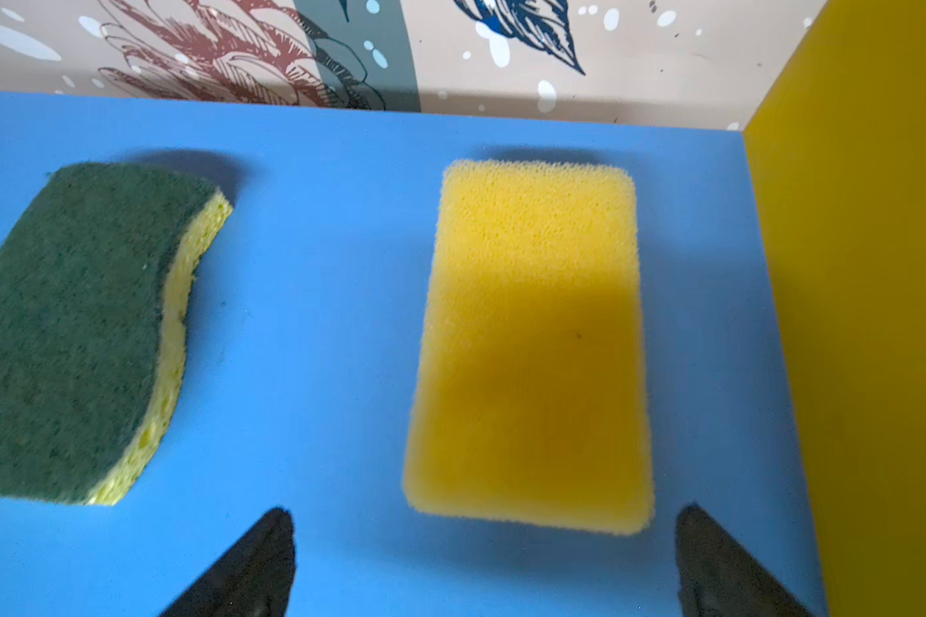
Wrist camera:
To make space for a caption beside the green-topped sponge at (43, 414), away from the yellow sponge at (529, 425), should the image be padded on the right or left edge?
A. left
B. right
A
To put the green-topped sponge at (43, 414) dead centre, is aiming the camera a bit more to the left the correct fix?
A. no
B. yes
B
